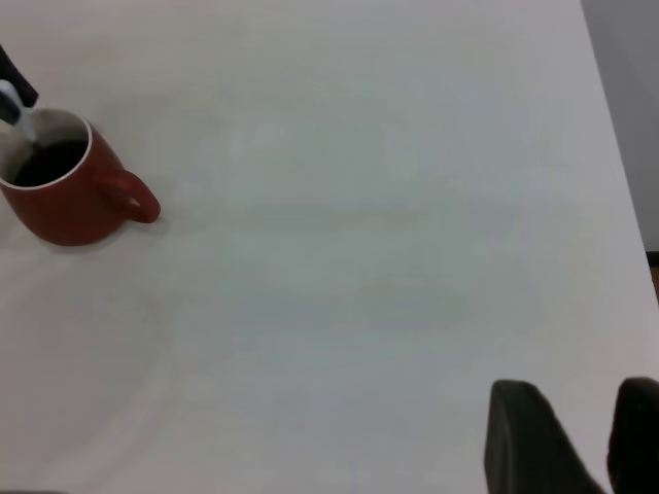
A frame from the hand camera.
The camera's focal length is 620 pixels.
The scene depth at the spot at column 196, row 200 is 57.5 cm.
A string stretched from the spot at column 35, row 376 to the coffee @ column 45, row 161 would measure 18.8 cm.
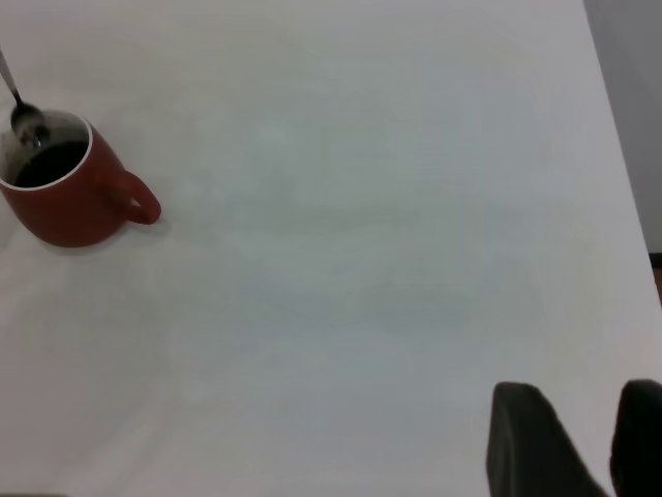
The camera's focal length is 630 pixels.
The scene depth at the cup @ column 72, row 202 is 50.7 cm.
A string stretched from the cup @ column 72, row 202 to the spot at column 450, row 311 would measure 31.6 cm.
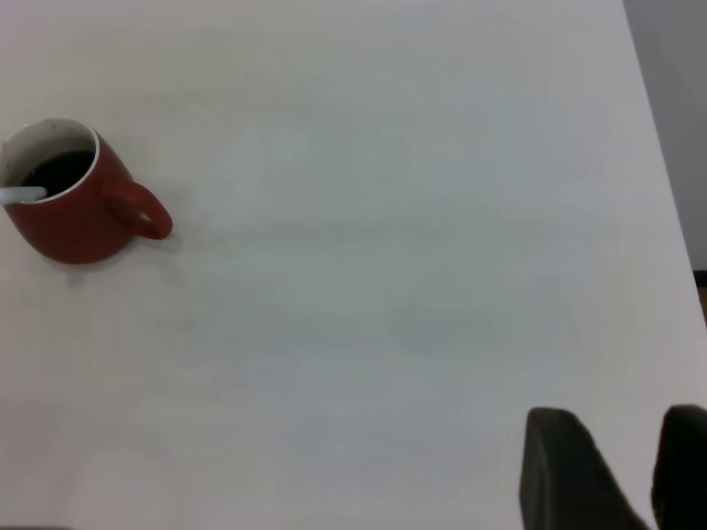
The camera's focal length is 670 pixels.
The scene depth at the blue spoon @ column 20, row 195 is 50.4 cm.
A string stretched from the blue spoon @ column 20, row 195 to the spot at column 291, row 476 would measure 28.7 cm.
